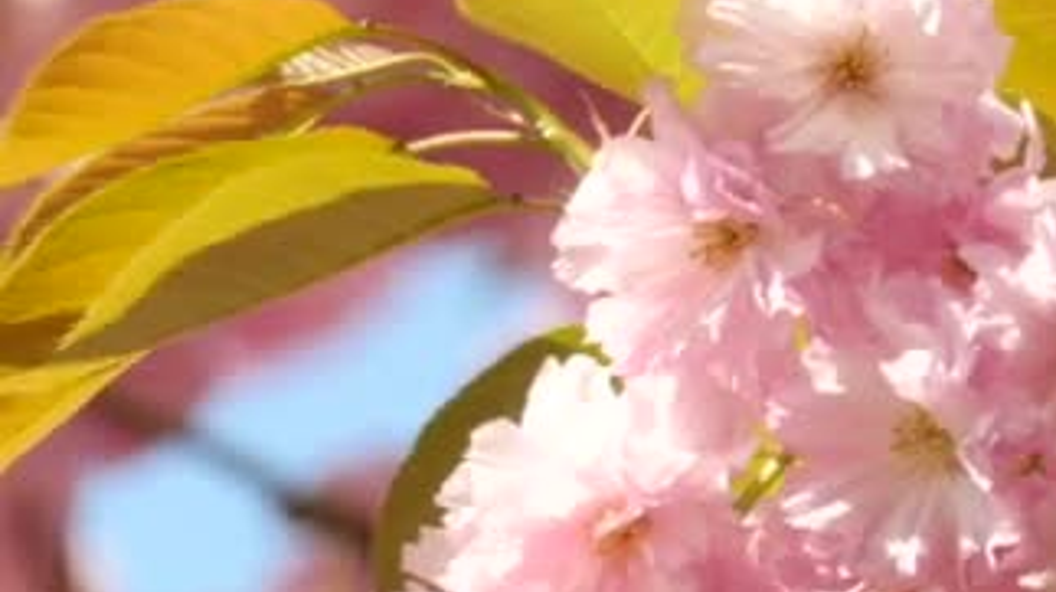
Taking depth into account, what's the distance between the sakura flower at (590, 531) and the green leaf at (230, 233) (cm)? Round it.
8 centimeters
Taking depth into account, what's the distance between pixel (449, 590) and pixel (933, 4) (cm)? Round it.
12 centimeters
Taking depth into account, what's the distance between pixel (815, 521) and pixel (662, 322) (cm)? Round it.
4 centimeters
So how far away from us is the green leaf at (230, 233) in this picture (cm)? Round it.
86 centimeters
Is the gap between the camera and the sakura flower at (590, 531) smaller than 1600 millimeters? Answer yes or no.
Yes
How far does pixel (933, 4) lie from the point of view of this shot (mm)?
842 millimeters
